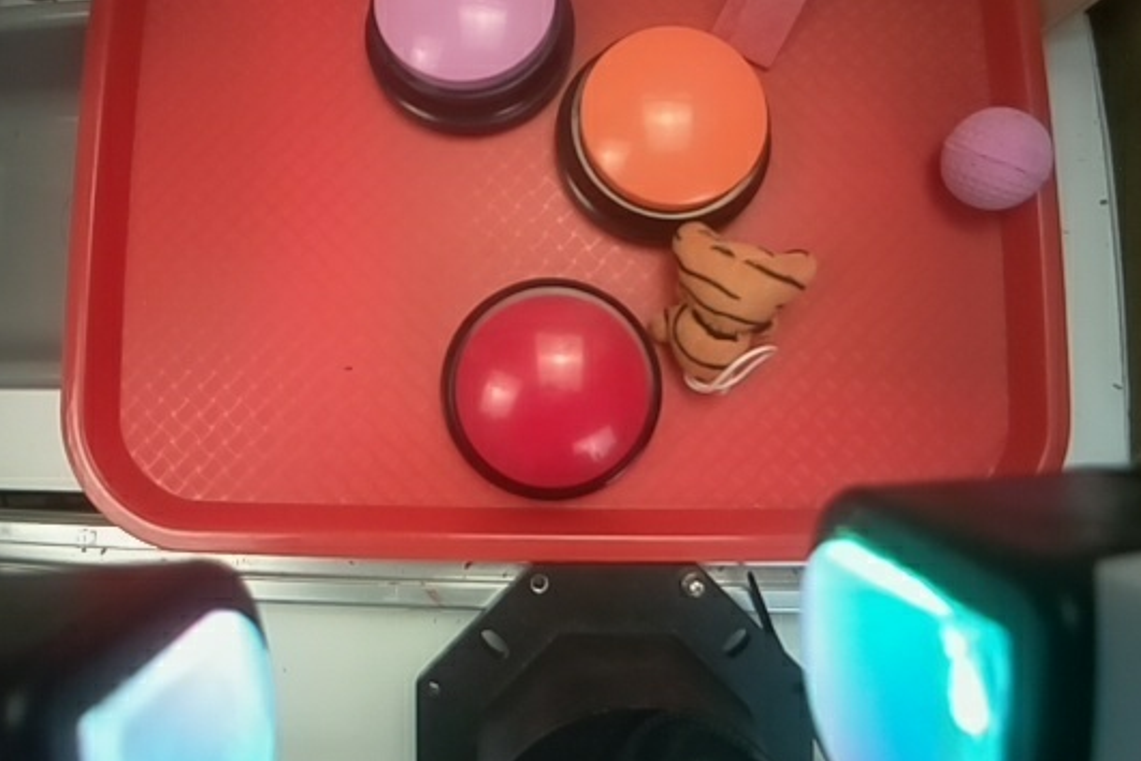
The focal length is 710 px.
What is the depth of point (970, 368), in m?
0.303
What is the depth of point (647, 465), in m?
0.297
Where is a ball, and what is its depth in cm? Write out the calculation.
Pixel: (1000, 155)
Edge pixels: (956, 200), (1037, 119)
Size in pixels = sqrt((1037 - 956)^2 + (200 - 119)^2) = 115 px
True size: about 4.3 cm
Depth = focal length * true size / size in pixels = 710 * 4.3 / 115 = 26.5 cm
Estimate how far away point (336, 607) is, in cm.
29.3
